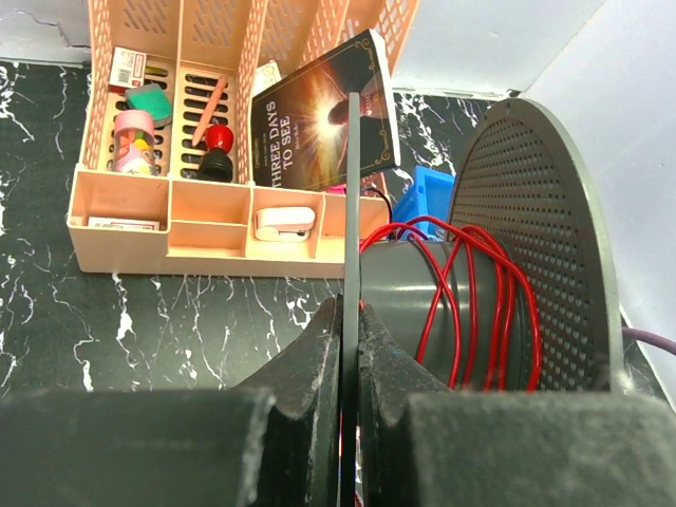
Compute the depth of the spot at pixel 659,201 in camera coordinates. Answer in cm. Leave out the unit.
69
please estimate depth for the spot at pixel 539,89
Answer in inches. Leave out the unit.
35
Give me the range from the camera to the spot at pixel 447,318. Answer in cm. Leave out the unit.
17
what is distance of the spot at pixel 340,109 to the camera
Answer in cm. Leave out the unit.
49
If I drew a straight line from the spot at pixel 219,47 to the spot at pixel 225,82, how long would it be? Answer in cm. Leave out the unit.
5
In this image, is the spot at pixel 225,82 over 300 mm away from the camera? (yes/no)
Yes
